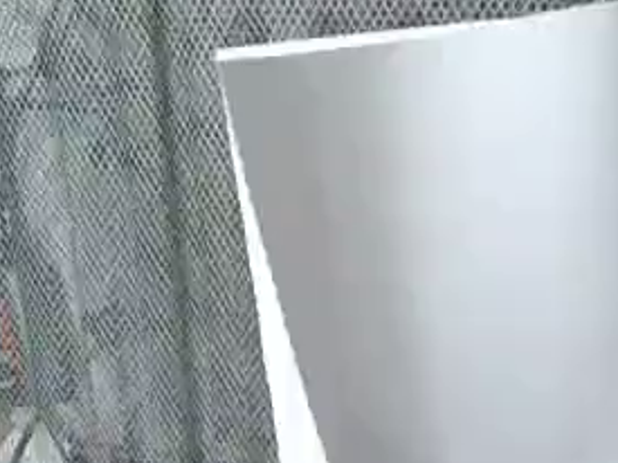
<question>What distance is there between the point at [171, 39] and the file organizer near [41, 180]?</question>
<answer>8.5 cm.</answer>
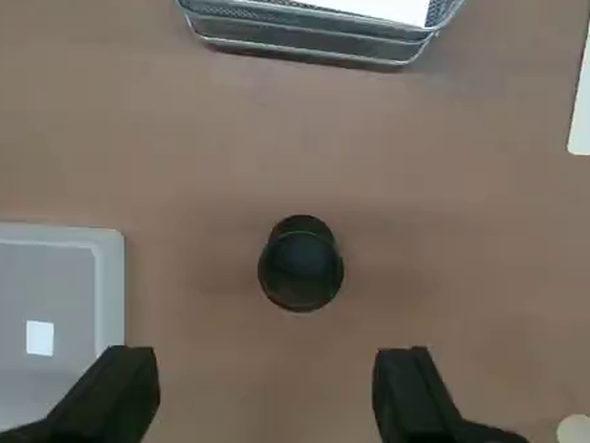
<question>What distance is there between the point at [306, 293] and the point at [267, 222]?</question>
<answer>11.6 cm.</answer>
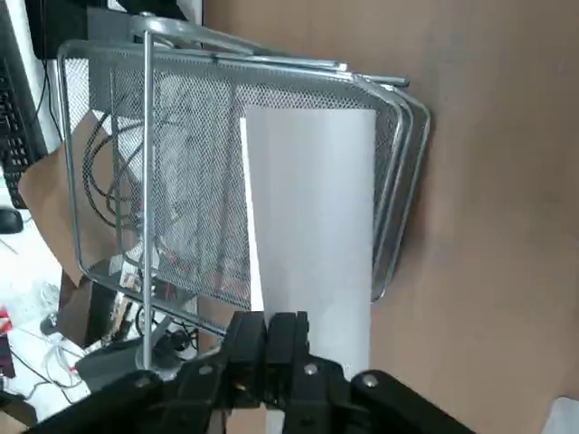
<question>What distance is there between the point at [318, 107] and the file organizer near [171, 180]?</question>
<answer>18.3 cm.</answer>
